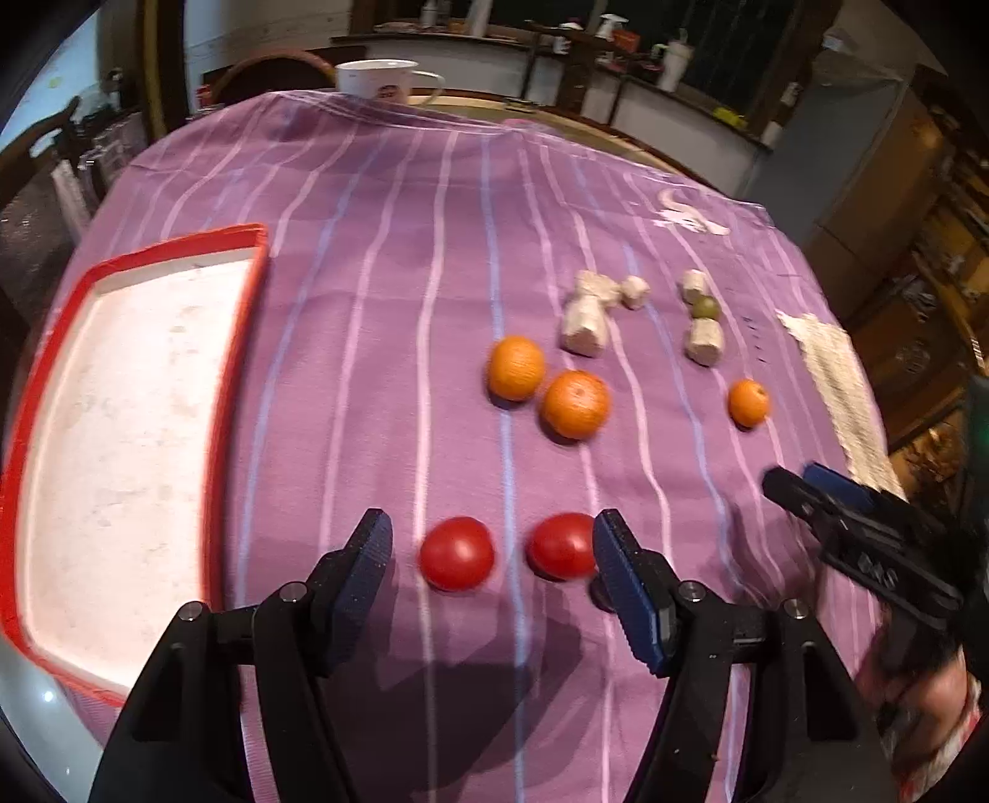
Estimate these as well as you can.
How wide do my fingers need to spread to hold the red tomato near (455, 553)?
Best guess: 30 millimetres.
